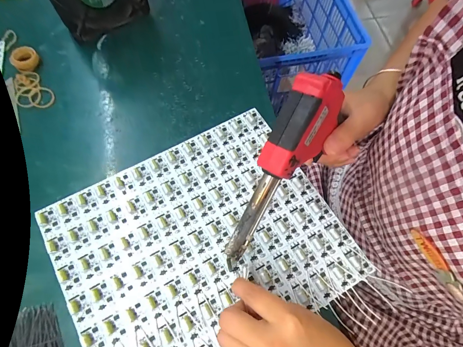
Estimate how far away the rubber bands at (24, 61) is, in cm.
35.2
